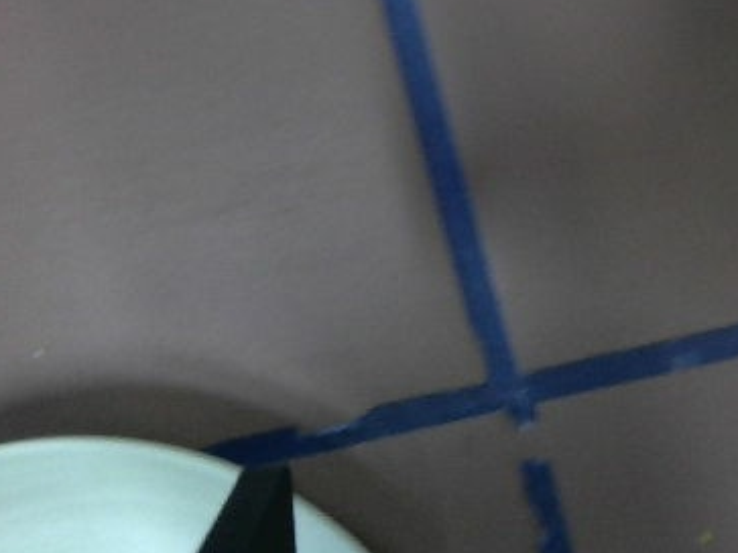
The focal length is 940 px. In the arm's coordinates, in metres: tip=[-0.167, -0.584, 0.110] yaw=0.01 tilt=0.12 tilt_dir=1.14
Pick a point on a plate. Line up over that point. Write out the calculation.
Plate: at (5, 537)
Going straight down, the gripper lands at: (527, 343)
Error right in the image ≈ -0.151 m
Error up in the image ≈ -0.050 m
Image right, in the arm's axes = (cos(yaw), sin(yaw)) = (cos(0.01), sin(0.01)) = (1.000, 0.010)
Image up, in the arm's axes = (-sin(yaw), cos(yaw)) = (-0.010, 1.000)
Move = error right * image right + error up * image up = -0.151 * (1.000, 0.010) + (-0.050) * (-0.010, 1.000) = (-0.150, -0.052) m
New position = tip + move = (-0.167, -0.584) + (-0.150, -0.052) = (-0.317, -0.636) m
Distance to move = sqrt((-0.150)^2 + (-0.052)^2) = 0.159 m
Already lined up (within 0.02 m)? 0.159 >= 0.02, so no
